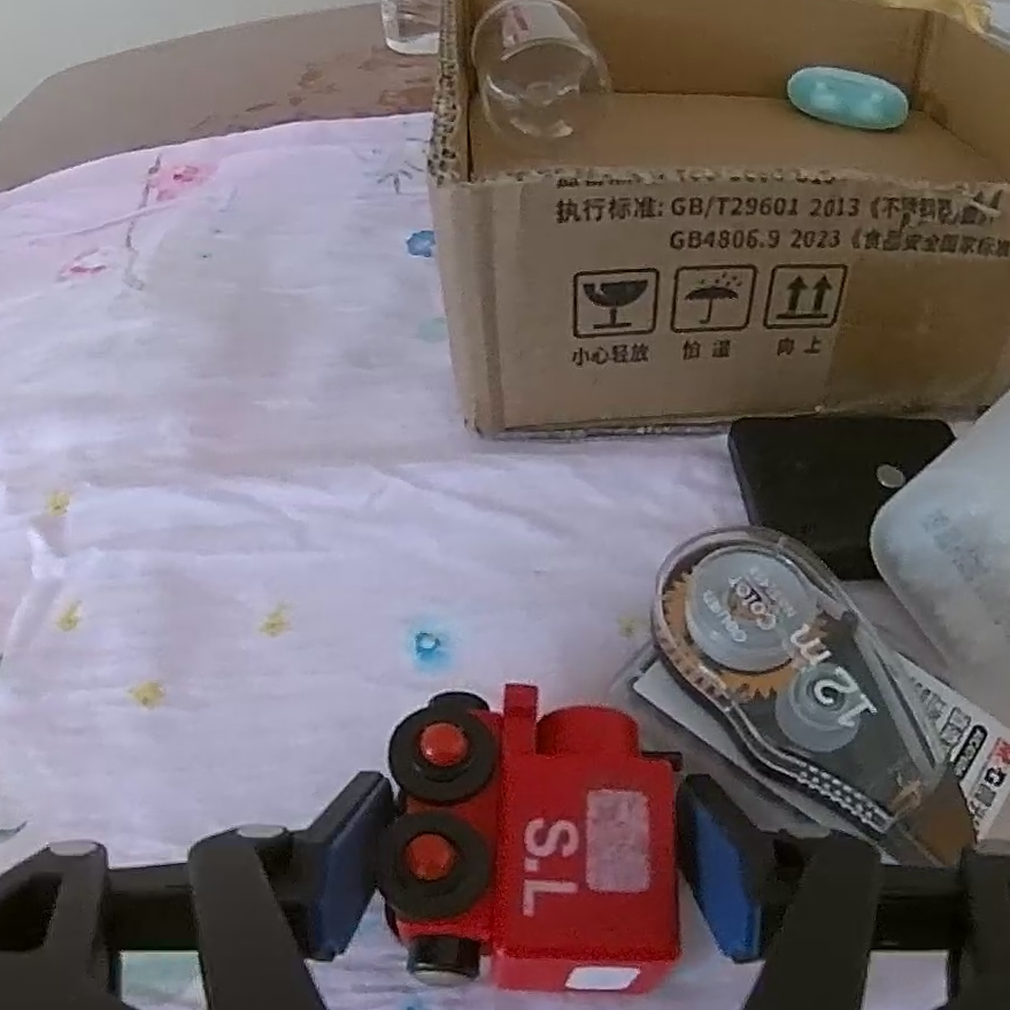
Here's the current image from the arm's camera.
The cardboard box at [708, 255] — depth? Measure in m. 0.184 m
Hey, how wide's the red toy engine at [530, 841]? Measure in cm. 4.5 cm
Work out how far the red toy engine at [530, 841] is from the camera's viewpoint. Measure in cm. 13.0 cm
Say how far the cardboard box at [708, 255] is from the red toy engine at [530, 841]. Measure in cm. 13.4 cm
